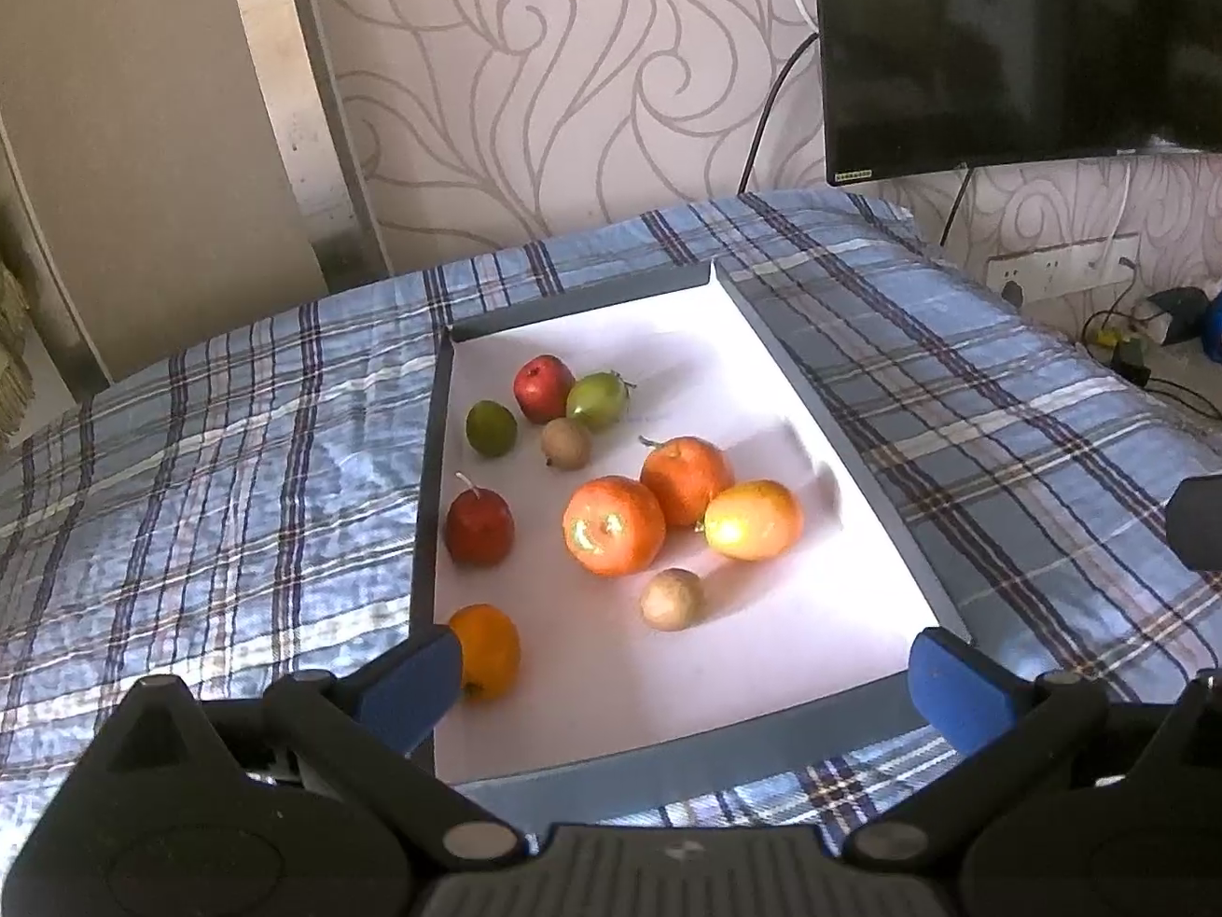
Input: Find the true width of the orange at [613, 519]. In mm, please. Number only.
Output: 40
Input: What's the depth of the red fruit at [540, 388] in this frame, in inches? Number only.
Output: 14.1
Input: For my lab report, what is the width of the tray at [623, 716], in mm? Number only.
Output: 181
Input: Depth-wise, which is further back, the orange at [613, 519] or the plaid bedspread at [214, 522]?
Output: plaid bedspread
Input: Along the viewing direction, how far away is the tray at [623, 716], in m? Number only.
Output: 0.234
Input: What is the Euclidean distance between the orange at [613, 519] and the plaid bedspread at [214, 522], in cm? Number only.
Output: 27.5
